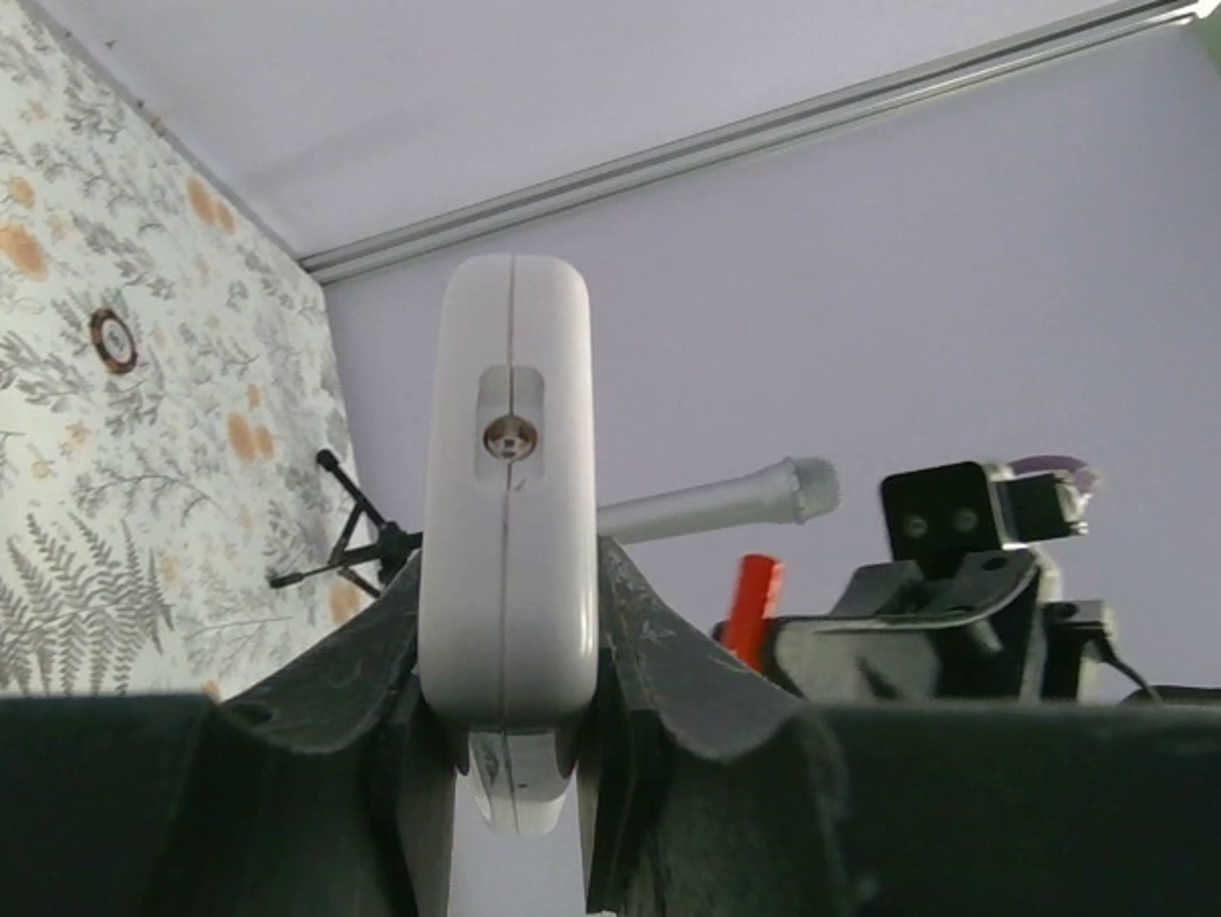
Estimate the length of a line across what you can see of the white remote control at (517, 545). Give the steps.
True size ≈ 1.7 cm
Endpoints: (424, 545), (595, 545)
Size in pixels = 595 − 424 = 171 px
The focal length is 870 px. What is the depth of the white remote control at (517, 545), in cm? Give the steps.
Depth = focal length × true size / size in pixels = 870 × 1.7 / 171 = 8.6 cm
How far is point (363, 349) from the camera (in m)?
0.953
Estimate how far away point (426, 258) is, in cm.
96.7
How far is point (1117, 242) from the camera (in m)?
0.832
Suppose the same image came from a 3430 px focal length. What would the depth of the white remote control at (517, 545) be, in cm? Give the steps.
Depth = focal length × true size / size in pixels = 3430 × 1.7 / 171 = 34.1 cm
